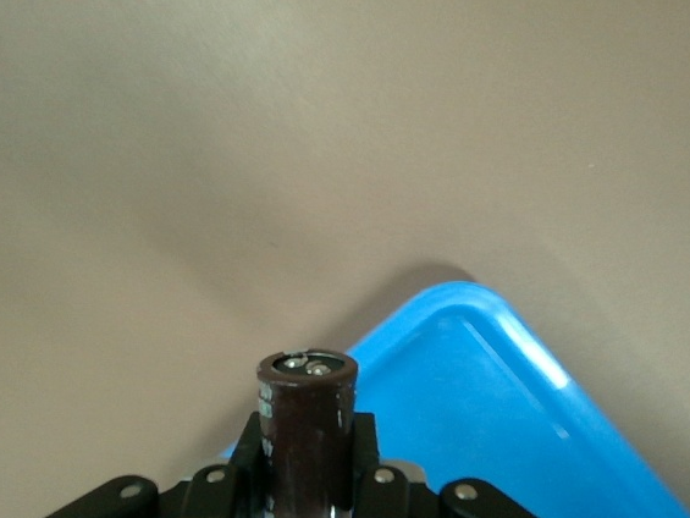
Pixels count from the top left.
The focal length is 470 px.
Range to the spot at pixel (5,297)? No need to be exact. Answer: 31 centimeters.
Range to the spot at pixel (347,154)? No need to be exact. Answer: 29 centimeters.
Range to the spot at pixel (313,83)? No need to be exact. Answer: 28 centimeters.
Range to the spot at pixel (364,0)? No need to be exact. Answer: 28 centimeters.
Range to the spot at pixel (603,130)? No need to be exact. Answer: 27 centimeters.
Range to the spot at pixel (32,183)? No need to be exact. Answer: 30 centimeters.
